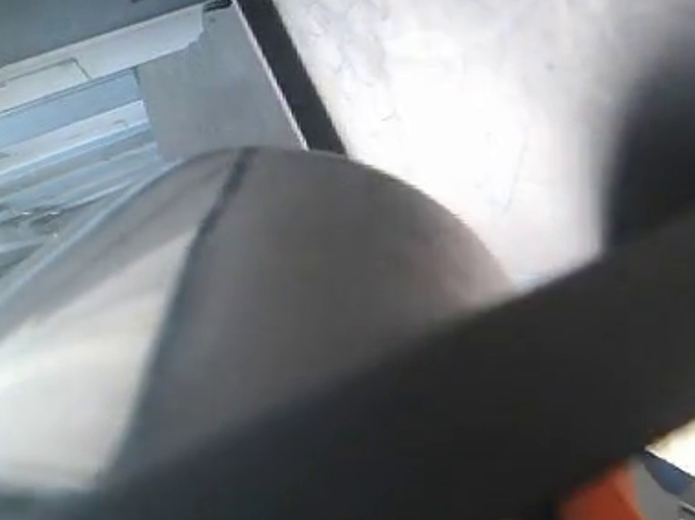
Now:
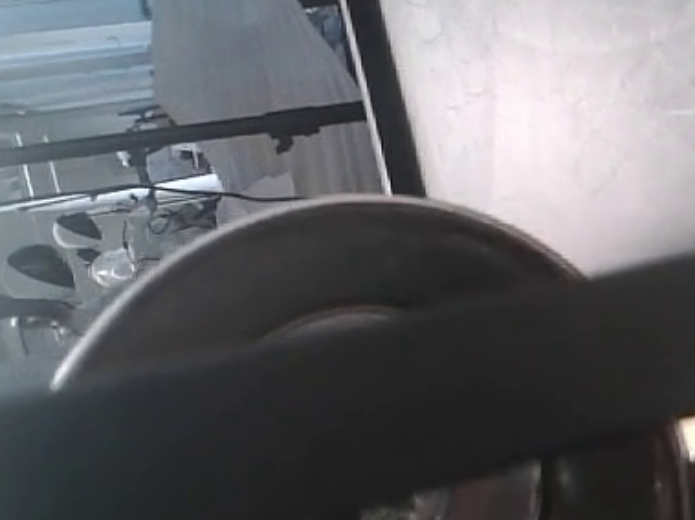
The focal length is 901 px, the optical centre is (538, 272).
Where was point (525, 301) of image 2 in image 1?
moved
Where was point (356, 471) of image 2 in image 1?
on the gripper
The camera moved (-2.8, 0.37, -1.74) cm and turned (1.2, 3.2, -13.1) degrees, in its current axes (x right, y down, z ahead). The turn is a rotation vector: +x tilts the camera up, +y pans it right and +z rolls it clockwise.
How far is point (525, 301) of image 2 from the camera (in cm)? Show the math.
In image 1: it moved, so can't triangulate
Estimated depth ≈ 6.5 cm
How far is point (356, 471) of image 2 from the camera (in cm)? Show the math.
In image 1: it moves with the camera, so can't triangulate
Estimated depth ≈ 6.1 cm
